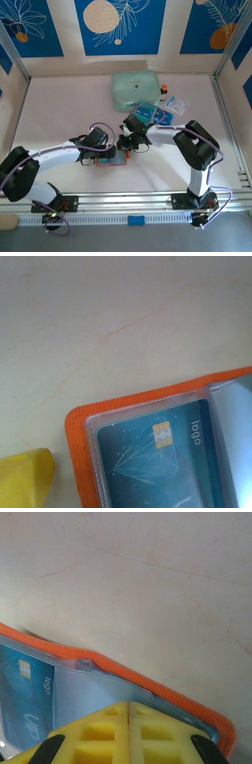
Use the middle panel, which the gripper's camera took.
If you want to line up with the card holder at x=79, y=439, is it a left or a right move?
Answer: left
How far away from the viewer does the card holder at x=79, y=439 sit? No need to be exact. Say it as you would aloud.
Answer: nine centimetres
